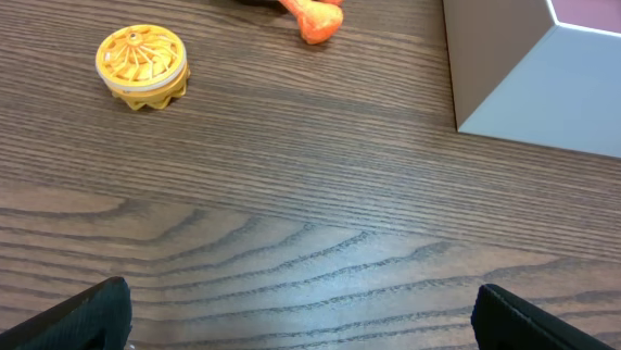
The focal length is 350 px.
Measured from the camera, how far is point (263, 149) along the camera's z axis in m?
0.22

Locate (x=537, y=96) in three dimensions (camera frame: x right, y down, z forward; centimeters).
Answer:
(13.4, -4.6, 20.7)

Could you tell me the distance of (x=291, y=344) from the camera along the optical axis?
0.562 ft

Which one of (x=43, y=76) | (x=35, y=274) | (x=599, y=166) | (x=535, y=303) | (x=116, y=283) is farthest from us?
(x=599, y=166)

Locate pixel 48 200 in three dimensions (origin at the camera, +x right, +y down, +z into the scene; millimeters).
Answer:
(-141, 14, 185)

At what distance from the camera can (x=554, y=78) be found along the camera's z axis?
19.4 centimetres

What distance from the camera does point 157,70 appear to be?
201 millimetres

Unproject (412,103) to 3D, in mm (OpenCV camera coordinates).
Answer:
(71, -50, 247)

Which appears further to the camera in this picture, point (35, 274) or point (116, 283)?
point (35, 274)

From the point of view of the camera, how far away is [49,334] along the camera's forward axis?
6.5 centimetres

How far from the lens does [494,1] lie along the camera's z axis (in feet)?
0.71

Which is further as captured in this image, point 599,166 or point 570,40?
point 599,166

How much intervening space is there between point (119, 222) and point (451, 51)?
0.26m

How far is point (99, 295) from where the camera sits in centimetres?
8.1

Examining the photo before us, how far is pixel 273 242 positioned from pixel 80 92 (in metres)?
0.15

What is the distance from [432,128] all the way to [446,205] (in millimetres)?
56

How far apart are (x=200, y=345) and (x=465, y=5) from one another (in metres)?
0.28

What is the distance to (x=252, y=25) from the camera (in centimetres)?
26.0

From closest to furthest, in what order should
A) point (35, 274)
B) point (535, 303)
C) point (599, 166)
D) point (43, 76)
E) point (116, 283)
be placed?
point (116, 283) → point (35, 274) → point (535, 303) → point (43, 76) → point (599, 166)

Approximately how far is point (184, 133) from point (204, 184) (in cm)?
3.7

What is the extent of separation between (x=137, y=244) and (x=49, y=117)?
99 millimetres

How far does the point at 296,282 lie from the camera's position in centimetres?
18.4

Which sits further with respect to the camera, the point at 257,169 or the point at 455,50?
the point at 455,50
